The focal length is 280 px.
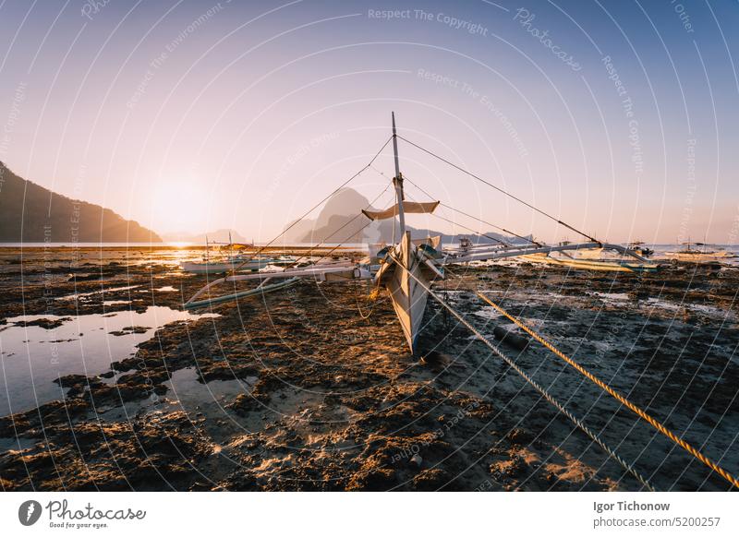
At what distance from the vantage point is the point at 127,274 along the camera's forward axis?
95.5 ft

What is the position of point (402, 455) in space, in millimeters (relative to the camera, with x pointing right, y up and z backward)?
(516, -2946, -4461)

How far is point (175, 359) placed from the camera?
8.13 m

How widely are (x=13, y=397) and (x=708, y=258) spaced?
83.5 metres

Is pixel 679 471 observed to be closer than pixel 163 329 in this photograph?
Yes

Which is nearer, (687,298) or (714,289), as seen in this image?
(687,298)

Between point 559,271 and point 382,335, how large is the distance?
97.1ft

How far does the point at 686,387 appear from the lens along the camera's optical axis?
21.6ft

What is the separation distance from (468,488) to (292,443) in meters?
2.84

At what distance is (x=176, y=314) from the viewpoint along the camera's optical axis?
1355 centimetres

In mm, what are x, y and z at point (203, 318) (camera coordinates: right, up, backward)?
(-7376, -2240, -12602)

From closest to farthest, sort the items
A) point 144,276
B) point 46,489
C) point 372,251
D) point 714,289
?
point 46,489, point 372,251, point 714,289, point 144,276

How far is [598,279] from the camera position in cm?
2567

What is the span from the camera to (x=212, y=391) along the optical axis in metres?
6.45

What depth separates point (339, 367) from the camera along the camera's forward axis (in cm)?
766

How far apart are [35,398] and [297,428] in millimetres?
5947

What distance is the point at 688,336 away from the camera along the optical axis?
10.2 meters

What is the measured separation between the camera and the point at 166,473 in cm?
414

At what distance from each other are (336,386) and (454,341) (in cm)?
454

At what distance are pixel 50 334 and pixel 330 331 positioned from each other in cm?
1020

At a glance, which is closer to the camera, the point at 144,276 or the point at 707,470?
the point at 707,470

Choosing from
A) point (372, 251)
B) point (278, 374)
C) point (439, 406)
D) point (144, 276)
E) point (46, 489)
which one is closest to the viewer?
point (46, 489)

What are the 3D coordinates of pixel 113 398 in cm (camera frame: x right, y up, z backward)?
(-556, -281, -614)
